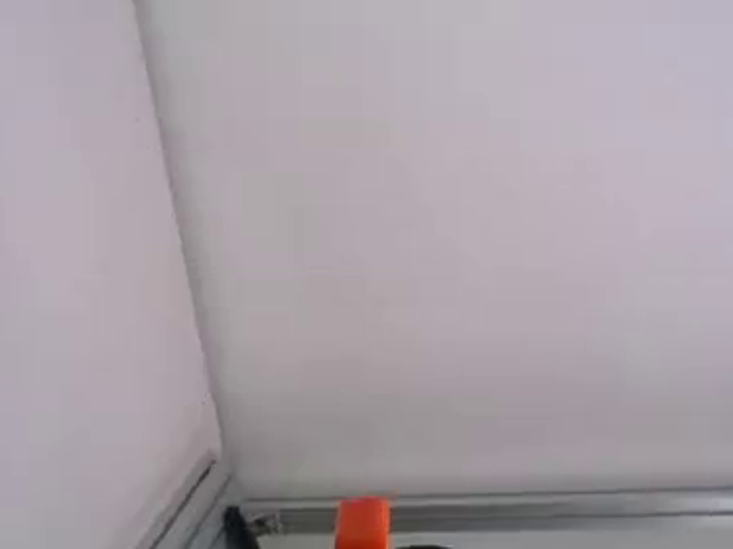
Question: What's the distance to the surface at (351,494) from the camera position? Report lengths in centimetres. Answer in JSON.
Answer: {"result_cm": 100.8}

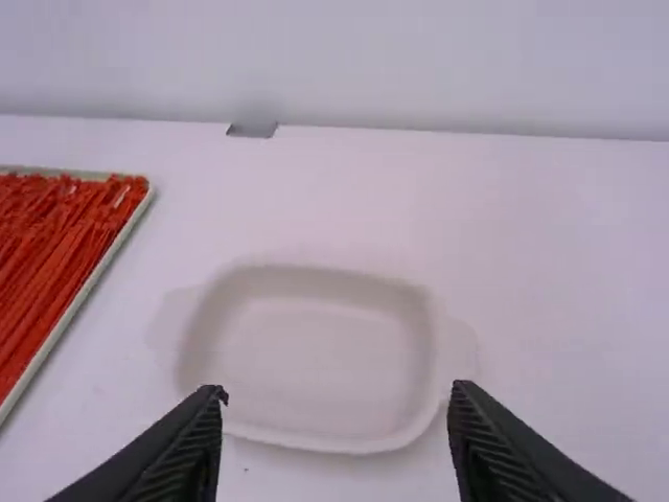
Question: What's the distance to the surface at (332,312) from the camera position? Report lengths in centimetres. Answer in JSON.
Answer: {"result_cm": 35.3}

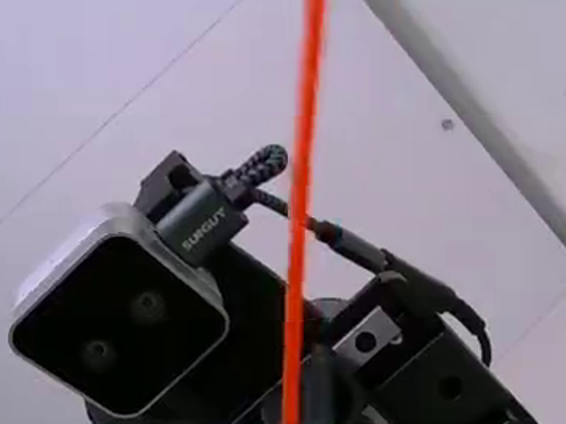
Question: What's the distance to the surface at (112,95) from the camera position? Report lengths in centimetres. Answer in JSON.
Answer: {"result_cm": 80.7}

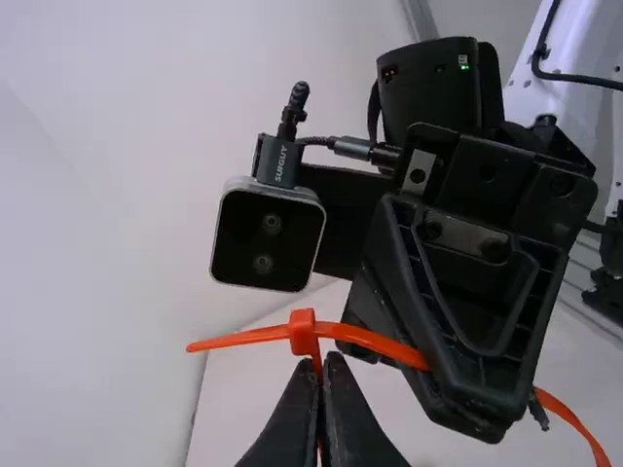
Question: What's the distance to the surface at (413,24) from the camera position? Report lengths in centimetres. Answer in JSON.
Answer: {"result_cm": 80.1}

